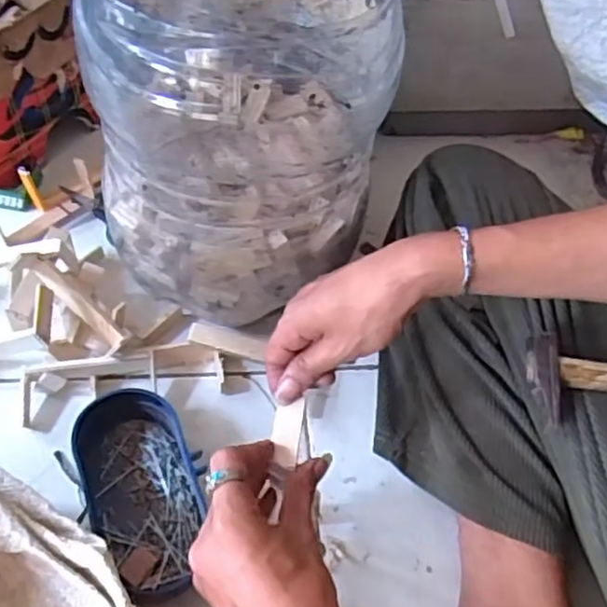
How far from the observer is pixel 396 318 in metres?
0.439

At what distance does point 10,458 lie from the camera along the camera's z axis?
55.1 cm

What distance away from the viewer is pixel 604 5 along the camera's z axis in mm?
629

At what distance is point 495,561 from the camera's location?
499 millimetres

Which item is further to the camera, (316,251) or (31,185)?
(31,185)

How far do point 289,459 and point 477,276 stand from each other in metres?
0.172

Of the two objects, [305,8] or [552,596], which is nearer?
[552,596]

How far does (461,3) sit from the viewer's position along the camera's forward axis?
0.673 m

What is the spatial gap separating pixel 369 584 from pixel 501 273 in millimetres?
263

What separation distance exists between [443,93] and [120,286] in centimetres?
41.9

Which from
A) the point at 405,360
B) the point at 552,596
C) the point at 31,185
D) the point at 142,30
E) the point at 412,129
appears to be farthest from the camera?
the point at 412,129

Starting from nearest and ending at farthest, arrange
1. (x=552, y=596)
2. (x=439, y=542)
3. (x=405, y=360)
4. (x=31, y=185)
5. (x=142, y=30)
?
(x=142, y=30), (x=552, y=596), (x=439, y=542), (x=405, y=360), (x=31, y=185)

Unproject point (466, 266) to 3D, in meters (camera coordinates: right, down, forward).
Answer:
(0.100, -0.024, 0.421)

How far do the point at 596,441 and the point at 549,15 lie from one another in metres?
0.426

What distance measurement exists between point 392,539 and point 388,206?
351 millimetres

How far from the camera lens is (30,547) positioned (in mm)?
387

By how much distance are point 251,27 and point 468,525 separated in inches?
18.42

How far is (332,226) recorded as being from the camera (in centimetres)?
56.9

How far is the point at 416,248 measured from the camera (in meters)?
0.430

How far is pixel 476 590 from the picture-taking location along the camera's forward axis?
495mm

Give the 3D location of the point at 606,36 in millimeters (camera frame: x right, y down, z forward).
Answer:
(287, -254, 639)

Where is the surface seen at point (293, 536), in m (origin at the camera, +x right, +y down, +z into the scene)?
(-0.007, 0.135, 0.406)
